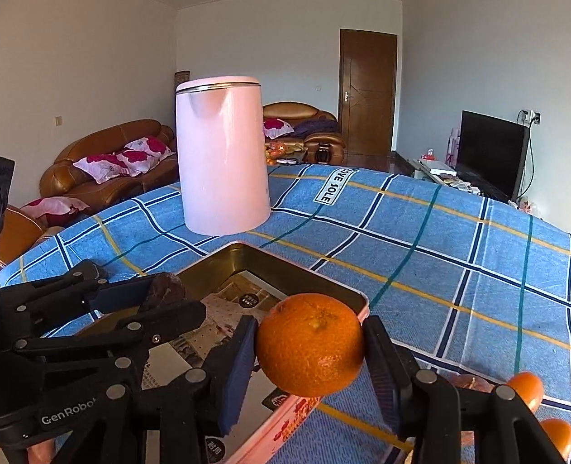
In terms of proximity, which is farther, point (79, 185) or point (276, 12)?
point (276, 12)

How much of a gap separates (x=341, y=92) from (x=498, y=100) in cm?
280.4

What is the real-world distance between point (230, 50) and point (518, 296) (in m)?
4.559

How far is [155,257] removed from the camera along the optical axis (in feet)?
1.092

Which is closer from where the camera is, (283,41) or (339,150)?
(339,150)

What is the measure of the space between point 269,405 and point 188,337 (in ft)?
0.311

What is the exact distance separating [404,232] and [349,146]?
164.11 inches

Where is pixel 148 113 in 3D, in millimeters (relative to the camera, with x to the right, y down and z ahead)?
(-1940, -1666, 3307)

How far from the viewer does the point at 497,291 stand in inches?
9.53

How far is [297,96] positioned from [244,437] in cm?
431.3

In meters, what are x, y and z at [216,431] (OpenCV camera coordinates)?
(-0.019, 0.050, 0.056)

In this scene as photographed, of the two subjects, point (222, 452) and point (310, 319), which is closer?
point (310, 319)

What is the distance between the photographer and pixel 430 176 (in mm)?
1839

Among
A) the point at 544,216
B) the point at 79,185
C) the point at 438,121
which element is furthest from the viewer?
the point at 438,121

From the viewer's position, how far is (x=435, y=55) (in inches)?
89.18

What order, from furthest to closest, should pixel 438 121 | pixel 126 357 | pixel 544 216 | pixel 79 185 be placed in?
pixel 438 121 → pixel 79 185 → pixel 544 216 → pixel 126 357

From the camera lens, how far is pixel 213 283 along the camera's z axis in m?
0.268

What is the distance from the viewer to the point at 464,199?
0.338 metres

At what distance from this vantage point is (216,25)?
338.1 cm

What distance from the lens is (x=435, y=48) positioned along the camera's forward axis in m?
2.260

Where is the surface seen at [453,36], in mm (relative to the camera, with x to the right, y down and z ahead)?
(1537, -1928, 1811)

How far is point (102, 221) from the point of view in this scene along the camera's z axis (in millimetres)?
371

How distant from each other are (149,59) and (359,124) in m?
3.327
